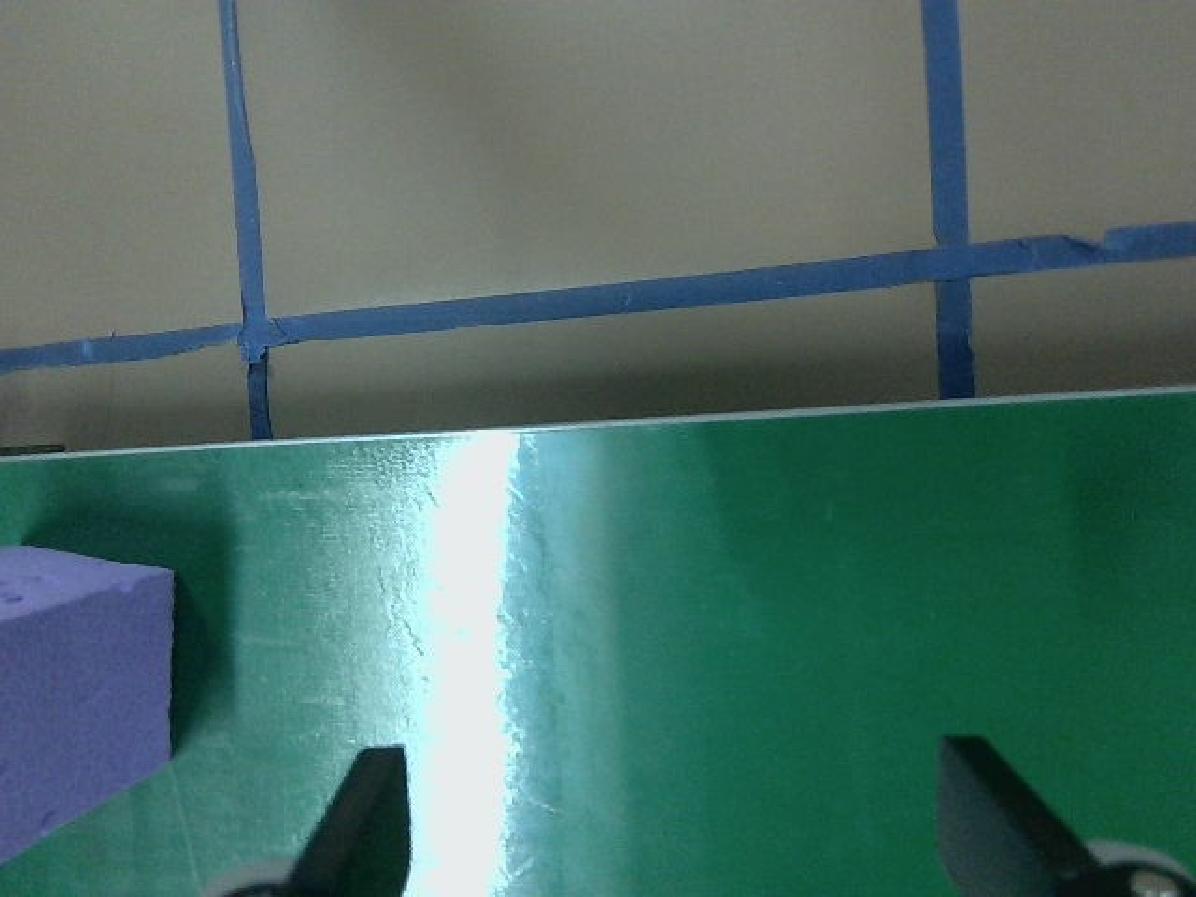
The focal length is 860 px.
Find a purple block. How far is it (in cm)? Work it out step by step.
Position in the image: (75, 692)
Endpoints: (88, 557), (88, 811)
Size in the image = 811 - 557 = 254 px
Physical size ~ 7.2 cm
Depth = focal length * physical size / size in the image = 860 * 7.2 / 254 = 24.4 cm
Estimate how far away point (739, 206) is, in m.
0.28
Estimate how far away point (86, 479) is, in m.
0.27
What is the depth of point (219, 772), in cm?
26.2
